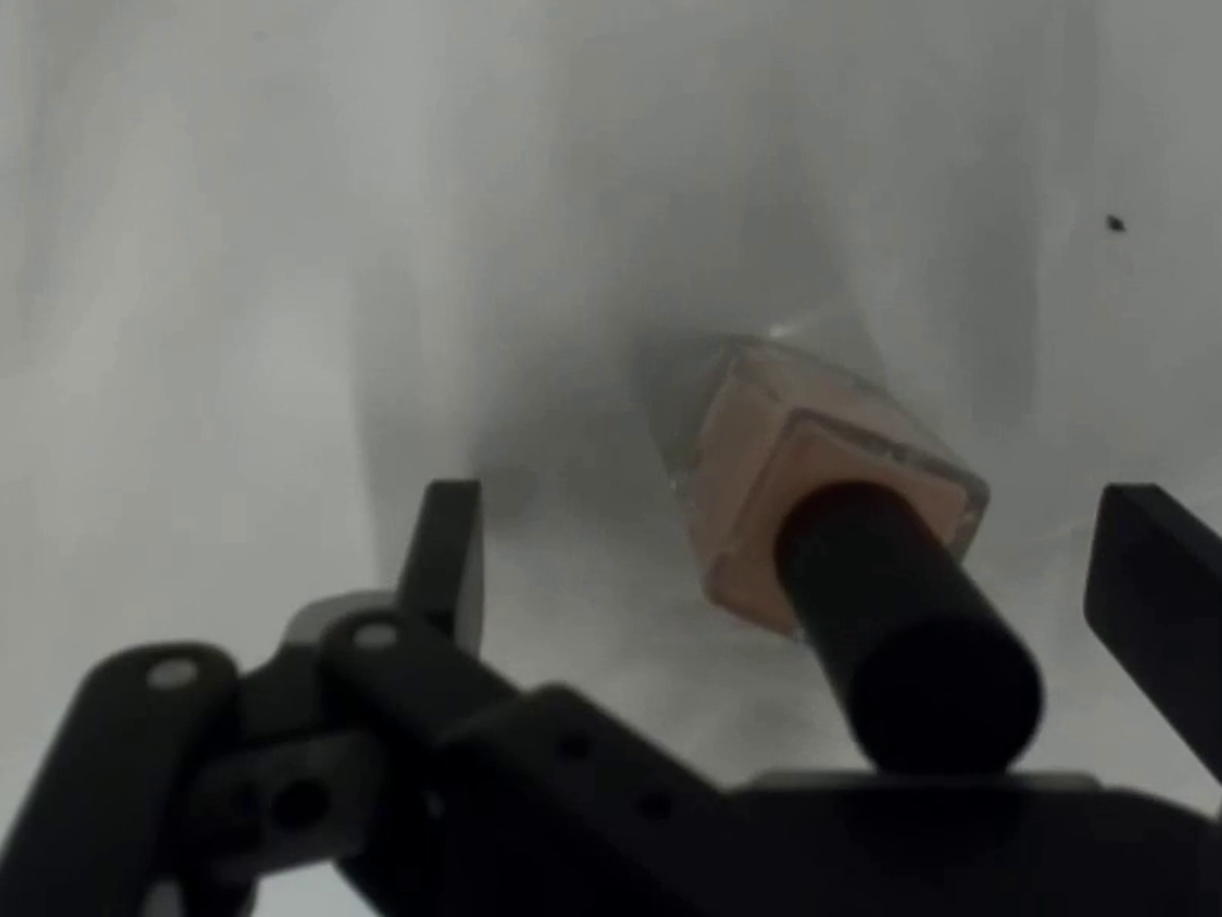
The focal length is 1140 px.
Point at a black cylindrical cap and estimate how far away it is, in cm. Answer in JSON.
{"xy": [934, 677], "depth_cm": 9.8}
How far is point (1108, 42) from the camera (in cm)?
16.3
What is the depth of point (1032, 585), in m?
0.183
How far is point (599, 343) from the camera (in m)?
0.173
